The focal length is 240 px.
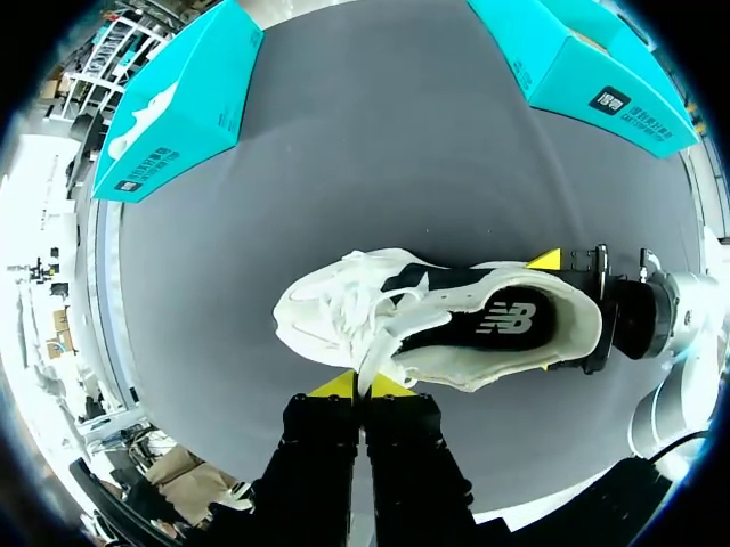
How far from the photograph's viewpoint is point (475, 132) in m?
0.21

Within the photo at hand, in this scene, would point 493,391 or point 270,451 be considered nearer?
point 493,391

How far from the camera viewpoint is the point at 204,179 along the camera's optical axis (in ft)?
0.96

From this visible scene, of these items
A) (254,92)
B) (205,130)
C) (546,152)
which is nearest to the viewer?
(546,152)

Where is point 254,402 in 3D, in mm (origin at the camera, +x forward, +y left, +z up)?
(306, 165, -188)

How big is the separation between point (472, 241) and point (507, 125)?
15.1cm

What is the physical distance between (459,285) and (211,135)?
13.33 inches

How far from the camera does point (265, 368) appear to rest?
29.3 cm

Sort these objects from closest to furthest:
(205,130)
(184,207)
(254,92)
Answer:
(205,130)
(254,92)
(184,207)

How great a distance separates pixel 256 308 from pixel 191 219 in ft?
0.63

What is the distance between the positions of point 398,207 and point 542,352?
0.20 meters

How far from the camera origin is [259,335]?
0.947 feet

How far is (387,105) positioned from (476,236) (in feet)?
0.59

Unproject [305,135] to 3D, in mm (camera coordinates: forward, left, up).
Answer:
(251, 71, 177)

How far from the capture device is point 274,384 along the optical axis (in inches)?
11.50

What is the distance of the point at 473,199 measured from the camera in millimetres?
219

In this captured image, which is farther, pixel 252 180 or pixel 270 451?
pixel 270 451

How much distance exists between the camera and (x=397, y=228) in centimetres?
24.0

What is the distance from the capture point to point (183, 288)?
320 millimetres

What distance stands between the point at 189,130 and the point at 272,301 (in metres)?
0.25

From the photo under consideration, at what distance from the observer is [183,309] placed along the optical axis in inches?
12.79

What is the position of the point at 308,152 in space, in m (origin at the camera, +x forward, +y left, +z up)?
(0.252, 0.065, 0.151)

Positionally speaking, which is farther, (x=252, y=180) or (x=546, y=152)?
(x=252, y=180)
